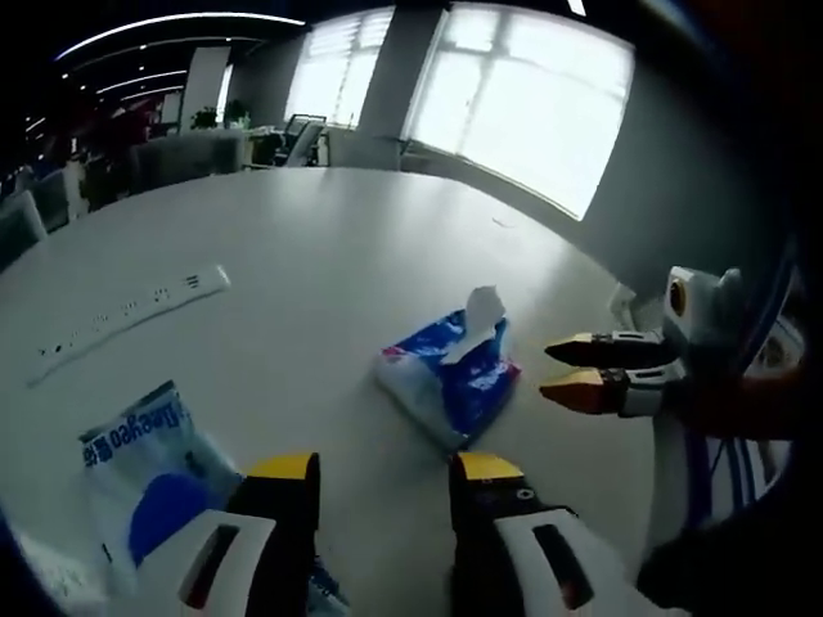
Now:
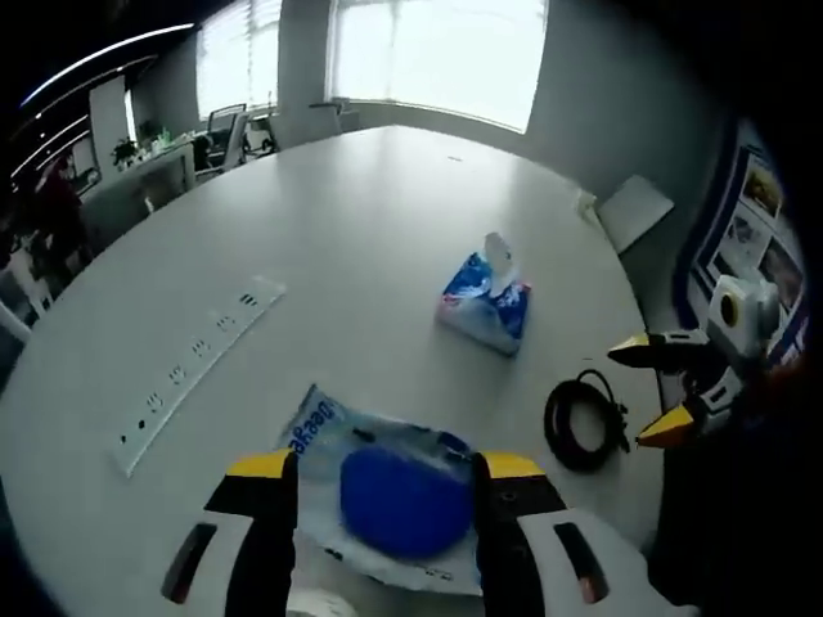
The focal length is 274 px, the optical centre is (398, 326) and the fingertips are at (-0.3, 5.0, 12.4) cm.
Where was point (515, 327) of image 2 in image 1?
[472, 418]
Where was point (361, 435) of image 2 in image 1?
[192, 464]
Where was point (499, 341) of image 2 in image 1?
[438, 427]
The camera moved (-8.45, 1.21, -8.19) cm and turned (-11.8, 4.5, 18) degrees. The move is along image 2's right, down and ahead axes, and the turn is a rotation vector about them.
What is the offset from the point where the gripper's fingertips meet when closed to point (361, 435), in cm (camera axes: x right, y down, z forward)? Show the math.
Same point in image 1: (192, 464)
Lens distortion: too large to triangulate
Depth ≈ 21.4 cm
Right of the camera ≈ -3.1 cm
Down from the camera ≈ 9.1 cm
From the fingertips = (right, down, depth) - fingertips = (-3.1, 9.1, 21.4) - (-0.3, 5.0, 12.4) = (-2.8, 4.1, 9.0) cm
Between the fingers? no
